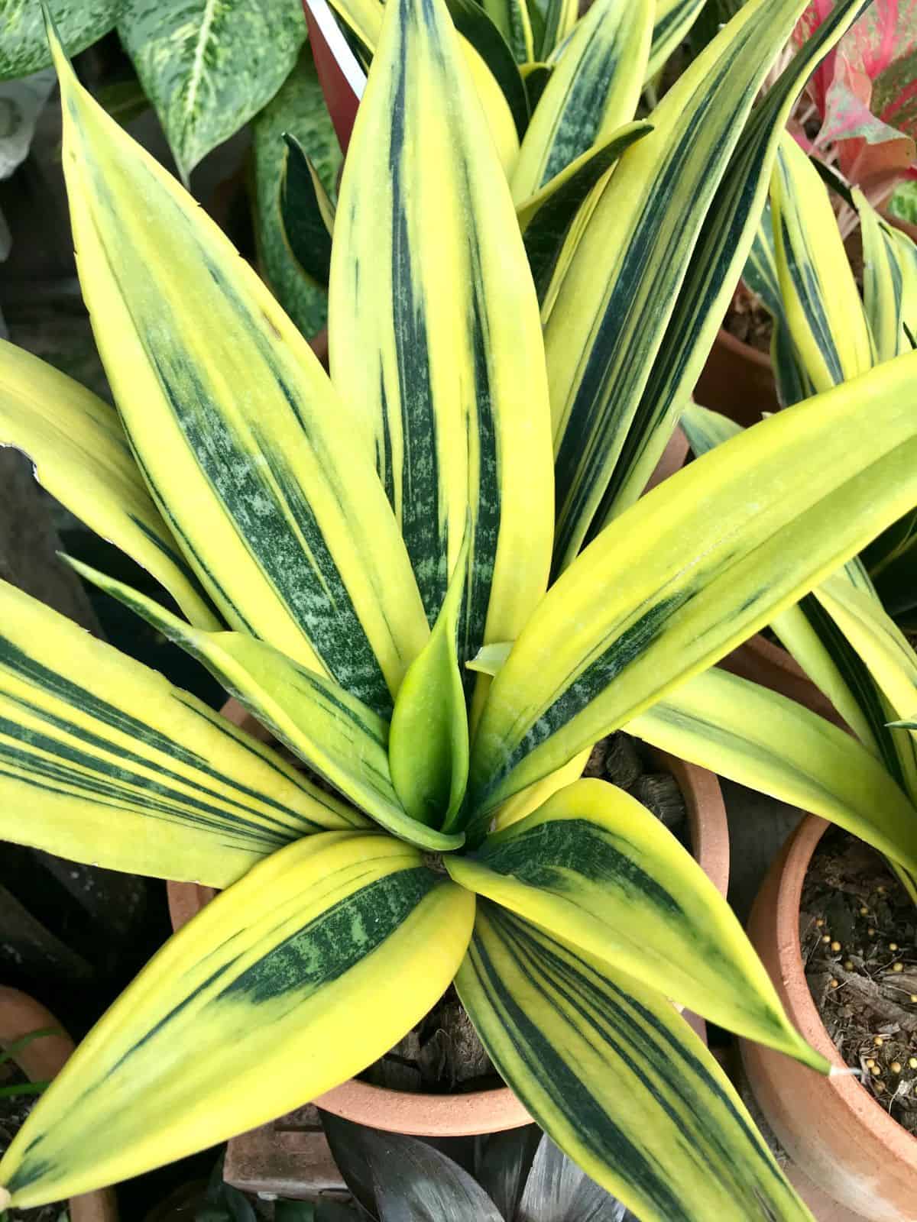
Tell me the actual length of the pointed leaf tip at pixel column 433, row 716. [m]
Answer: 0.091
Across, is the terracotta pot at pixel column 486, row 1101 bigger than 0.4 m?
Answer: No.
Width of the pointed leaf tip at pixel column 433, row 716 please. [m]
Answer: 0.022
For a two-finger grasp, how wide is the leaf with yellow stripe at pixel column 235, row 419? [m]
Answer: 0.060
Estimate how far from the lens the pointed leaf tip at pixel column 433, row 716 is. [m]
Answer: 0.382
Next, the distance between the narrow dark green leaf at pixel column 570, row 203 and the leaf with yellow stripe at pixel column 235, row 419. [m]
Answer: 0.144
